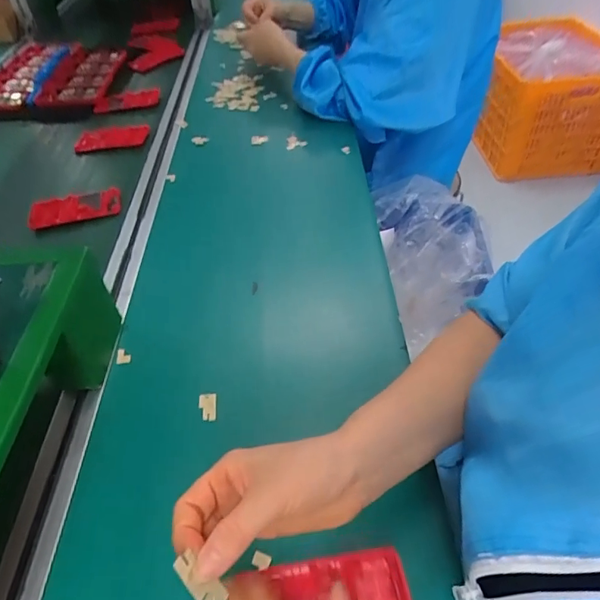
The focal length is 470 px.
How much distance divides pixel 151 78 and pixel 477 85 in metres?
0.695

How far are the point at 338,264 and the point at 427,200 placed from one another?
0.339 meters

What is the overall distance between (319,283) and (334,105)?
47.9cm

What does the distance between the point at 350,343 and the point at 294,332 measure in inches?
7.48

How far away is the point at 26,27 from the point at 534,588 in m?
1.600

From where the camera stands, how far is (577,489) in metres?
0.221

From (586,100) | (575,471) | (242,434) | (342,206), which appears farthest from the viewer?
(586,100)

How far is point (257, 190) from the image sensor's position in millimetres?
863

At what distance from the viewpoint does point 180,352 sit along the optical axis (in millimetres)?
1014

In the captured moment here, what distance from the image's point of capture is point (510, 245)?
1.900 meters

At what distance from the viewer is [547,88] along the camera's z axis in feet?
5.211

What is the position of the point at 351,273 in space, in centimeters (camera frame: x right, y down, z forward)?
(13.4, -6.7, 120.8)

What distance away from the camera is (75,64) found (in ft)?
3.358

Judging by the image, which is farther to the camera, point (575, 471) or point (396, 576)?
point (396, 576)

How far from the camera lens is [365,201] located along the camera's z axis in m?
1.009

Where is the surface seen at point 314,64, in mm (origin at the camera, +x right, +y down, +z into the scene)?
(24, -388, 772)

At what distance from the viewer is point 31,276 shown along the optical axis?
413mm

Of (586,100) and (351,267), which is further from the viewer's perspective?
(586,100)

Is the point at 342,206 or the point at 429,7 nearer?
the point at 429,7

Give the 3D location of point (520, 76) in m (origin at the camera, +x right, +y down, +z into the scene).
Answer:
(0.853, -0.865, 1.814)

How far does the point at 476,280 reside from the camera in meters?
0.747

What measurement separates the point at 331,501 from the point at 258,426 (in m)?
0.937

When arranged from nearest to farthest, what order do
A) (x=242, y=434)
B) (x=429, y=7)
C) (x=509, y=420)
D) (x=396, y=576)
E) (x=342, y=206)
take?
(x=509, y=420)
(x=396, y=576)
(x=429, y=7)
(x=342, y=206)
(x=242, y=434)
